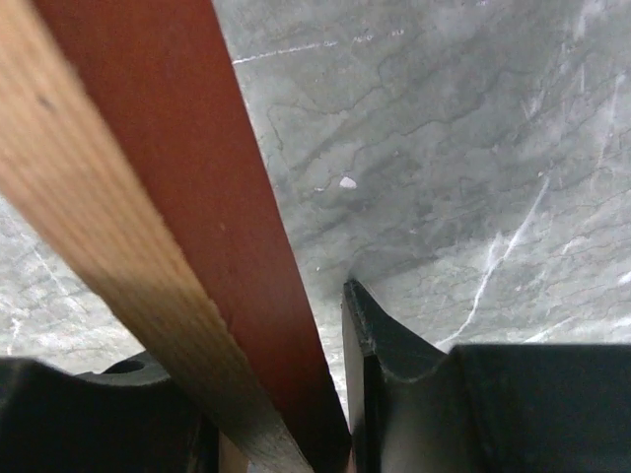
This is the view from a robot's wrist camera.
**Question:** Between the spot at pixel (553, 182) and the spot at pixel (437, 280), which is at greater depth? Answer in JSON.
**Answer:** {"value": "spot at pixel (437, 280)"}

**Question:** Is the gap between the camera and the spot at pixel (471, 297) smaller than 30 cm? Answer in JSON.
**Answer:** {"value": true}

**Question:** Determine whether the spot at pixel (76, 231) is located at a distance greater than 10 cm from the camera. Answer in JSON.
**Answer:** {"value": false}

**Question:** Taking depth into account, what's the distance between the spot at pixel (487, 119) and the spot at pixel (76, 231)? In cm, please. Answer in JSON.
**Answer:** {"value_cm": 8.8}

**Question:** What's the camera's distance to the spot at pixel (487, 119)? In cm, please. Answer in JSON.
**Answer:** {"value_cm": 9.8}

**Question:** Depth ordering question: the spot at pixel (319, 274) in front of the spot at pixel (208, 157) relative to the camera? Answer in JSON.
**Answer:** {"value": false}

